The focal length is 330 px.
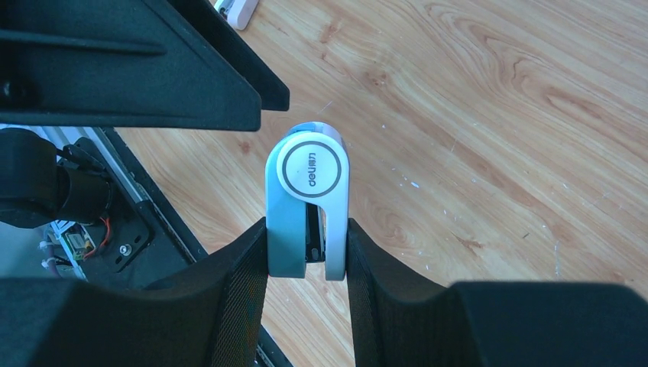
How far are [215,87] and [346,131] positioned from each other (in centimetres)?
26.3

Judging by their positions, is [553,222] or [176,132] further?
[176,132]

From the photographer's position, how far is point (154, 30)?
9.9 centimetres

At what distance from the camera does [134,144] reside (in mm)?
441

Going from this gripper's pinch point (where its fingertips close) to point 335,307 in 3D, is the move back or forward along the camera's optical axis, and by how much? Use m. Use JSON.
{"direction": "forward", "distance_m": 0.172}

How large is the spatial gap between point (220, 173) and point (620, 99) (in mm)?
406

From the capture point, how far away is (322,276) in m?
0.331

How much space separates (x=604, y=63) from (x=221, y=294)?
15.28 inches

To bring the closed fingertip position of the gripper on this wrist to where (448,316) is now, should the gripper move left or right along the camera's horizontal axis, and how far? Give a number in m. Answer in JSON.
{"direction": "right", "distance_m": 0.020}

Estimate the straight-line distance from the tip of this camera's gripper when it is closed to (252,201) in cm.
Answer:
23.4

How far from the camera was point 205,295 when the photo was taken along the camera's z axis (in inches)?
2.51

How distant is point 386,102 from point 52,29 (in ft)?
0.983

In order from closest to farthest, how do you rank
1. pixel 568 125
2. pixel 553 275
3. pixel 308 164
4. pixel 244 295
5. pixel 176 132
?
pixel 244 295, pixel 308 164, pixel 553 275, pixel 568 125, pixel 176 132

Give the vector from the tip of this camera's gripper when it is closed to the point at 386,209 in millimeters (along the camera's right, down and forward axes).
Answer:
(71, 9, 179)

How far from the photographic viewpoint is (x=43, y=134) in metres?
0.492

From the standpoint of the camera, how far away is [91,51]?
0.098 metres

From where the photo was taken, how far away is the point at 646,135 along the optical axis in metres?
0.280

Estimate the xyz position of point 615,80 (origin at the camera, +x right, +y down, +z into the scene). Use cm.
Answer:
(26.7, -9.1, 29.5)

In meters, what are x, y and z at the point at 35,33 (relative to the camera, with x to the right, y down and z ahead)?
(-0.080, -0.042, 0.092)

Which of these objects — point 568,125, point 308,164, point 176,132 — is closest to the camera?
point 308,164

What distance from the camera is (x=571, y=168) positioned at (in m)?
0.290

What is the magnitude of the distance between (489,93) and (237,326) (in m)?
0.329

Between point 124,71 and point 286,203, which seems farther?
point 286,203

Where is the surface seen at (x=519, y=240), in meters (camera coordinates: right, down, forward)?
(0.176, 0.052, 0.289)

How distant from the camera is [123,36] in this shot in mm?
99

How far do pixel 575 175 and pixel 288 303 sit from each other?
0.962 feet
